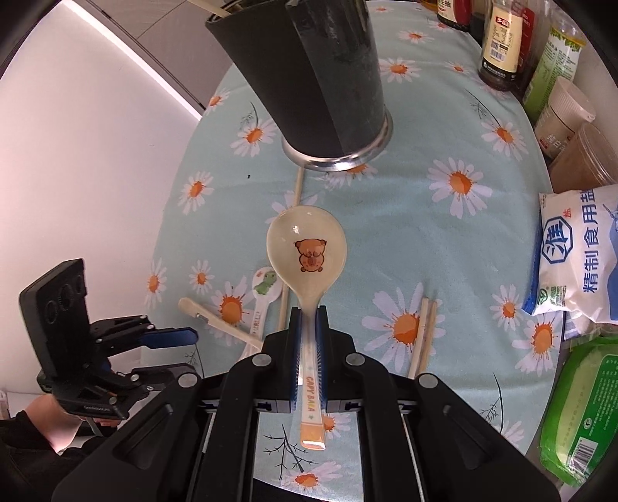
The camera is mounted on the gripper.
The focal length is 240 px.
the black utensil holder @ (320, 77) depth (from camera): 4.7 in
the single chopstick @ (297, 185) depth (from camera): 8.7 in
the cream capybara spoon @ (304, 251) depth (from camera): 4.7 in
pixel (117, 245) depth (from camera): 41.0 in
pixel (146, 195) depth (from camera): 47.4 in
